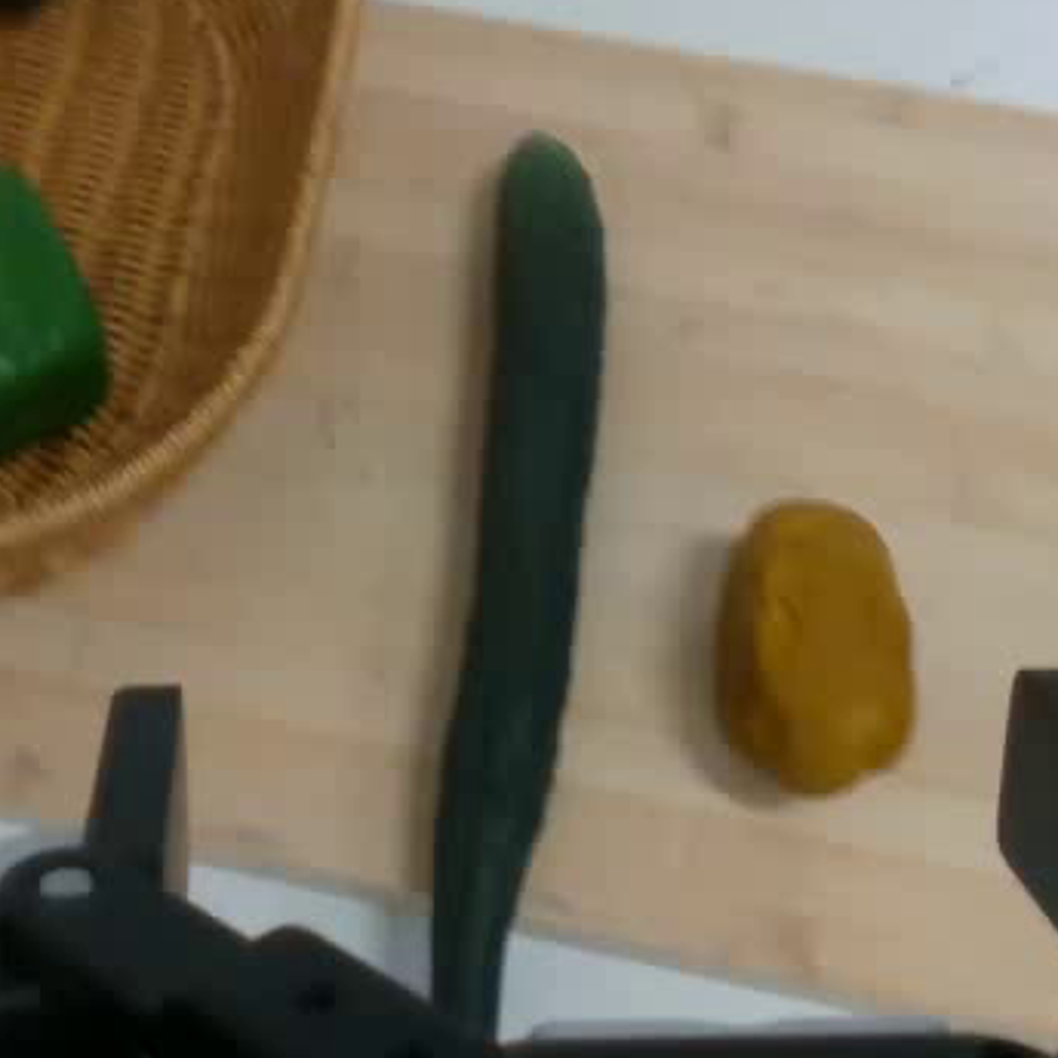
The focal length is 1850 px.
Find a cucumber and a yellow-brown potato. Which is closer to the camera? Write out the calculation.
Cucumber: at (548, 306), depth ~ 61.7 cm
Yellow-brown potato: at (816, 638), depth ~ 54.7 cm
Compare the depths: 54.7 < 61.7
Closer: yellow-brown potato
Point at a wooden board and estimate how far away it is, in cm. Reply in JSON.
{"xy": [939, 315], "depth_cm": 66.6}
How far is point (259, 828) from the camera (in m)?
0.566
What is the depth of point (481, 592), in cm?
57.7
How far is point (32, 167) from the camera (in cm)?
68.2
